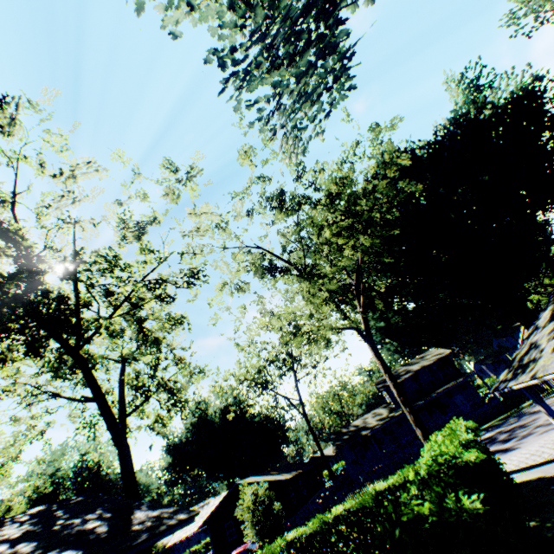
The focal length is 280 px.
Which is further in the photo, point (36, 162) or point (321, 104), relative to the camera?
point (36, 162)

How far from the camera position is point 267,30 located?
6.28 m

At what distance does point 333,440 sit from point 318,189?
127 feet

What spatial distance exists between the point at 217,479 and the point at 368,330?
2232 inches

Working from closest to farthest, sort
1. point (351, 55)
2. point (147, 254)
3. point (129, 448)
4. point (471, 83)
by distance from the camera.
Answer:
point (351, 55) → point (129, 448) → point (147, 254) → point (471, 83)

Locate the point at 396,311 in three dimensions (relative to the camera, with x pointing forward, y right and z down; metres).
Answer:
(32.22, 13.84, 3.98)

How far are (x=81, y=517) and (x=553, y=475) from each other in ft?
54.1

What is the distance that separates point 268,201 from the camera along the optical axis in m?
18.2

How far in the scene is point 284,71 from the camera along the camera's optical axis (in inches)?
259

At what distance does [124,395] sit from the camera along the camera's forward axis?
15297 millimetres

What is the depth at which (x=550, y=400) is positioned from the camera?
23.3 m

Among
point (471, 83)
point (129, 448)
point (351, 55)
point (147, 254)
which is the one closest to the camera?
point (351, 55)

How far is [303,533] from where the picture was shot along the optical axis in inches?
531

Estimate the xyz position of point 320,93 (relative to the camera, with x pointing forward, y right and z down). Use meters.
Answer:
(9.90, 1.56, -6.57)

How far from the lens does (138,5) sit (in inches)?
254

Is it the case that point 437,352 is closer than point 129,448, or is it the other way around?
point 129,448

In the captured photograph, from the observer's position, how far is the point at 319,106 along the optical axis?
32.3 ft

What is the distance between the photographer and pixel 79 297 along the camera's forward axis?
12328mm

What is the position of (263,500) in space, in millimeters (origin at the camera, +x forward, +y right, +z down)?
(17703, -857, 14301)

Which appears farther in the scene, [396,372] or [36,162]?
[396,372]

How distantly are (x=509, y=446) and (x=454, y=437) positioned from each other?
1364 cm

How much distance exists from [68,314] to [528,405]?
38924mm

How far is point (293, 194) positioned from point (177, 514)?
18.7 m
